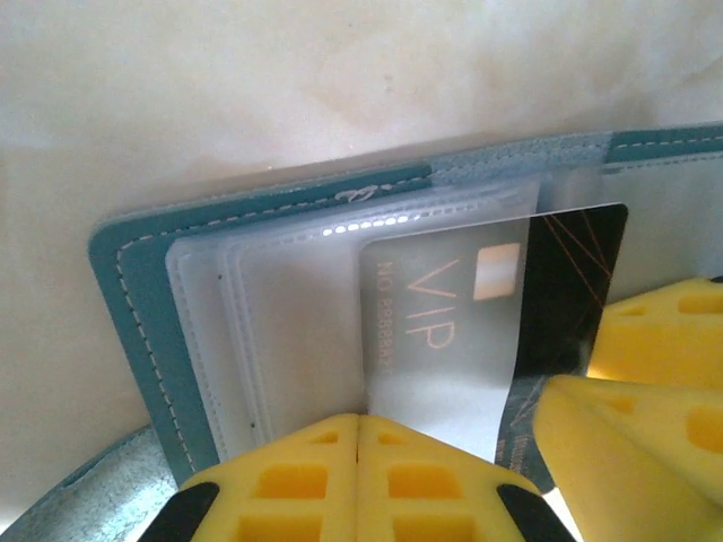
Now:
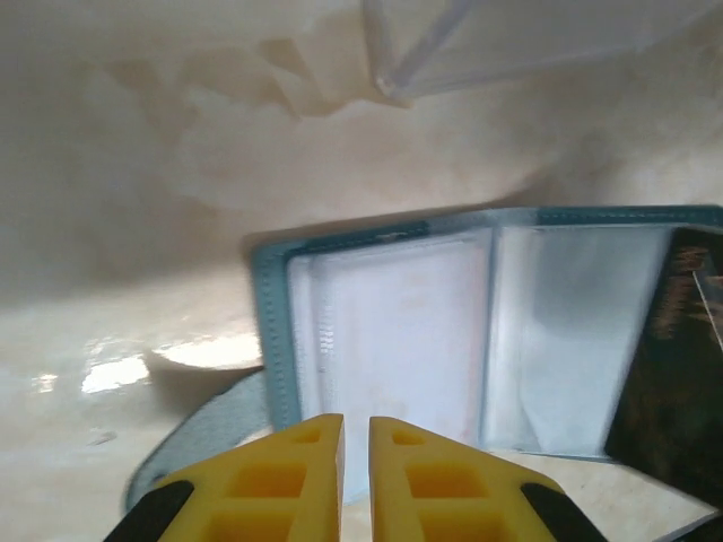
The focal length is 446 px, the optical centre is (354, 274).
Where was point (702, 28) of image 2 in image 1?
out of view
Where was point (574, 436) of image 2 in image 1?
hidden
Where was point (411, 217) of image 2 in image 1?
[402, 156]
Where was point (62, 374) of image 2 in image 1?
out of view
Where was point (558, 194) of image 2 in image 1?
[644, 114]
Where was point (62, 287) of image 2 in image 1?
out of view
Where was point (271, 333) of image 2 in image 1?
[154, 372]
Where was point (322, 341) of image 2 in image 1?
[247, 381]
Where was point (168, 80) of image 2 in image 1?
out of view
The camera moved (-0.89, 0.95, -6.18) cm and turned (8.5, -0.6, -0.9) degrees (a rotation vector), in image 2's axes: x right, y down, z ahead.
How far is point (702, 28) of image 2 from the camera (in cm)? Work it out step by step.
In image 1: out of view, so can't triangulate
Estimated depth ≈ 16.6 cm
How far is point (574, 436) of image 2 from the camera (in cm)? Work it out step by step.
In image 1: hidden, so can't triangulate
Estimated depth ≈ 17.2 cm
